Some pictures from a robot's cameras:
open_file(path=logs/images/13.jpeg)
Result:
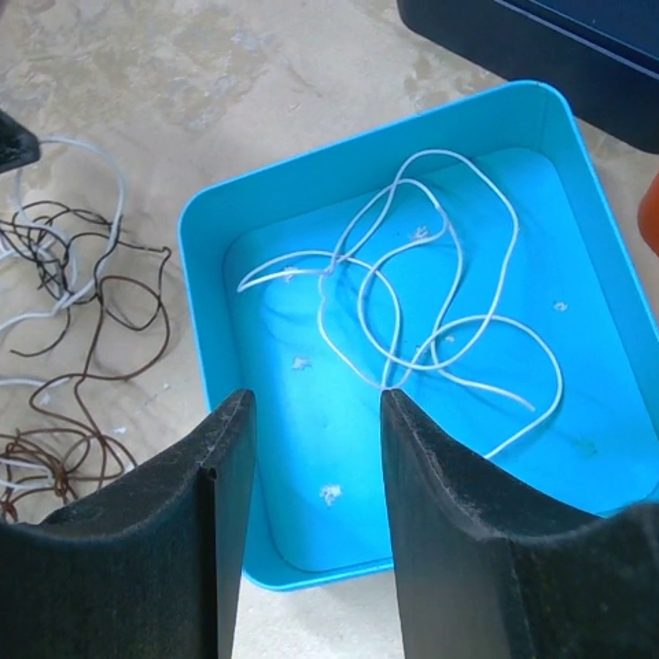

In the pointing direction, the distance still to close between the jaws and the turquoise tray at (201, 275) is 129mm.
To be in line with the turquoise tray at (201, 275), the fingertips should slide 59mm left.
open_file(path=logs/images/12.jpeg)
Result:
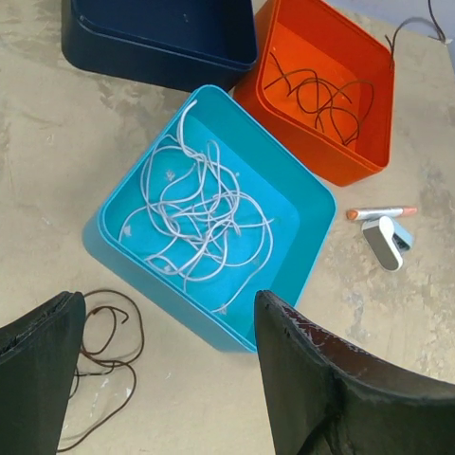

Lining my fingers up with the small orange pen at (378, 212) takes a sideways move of 244mm right.
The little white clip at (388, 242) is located 409mm from the end effector's fingertips.
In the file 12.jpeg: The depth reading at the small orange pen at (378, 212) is 505mm.
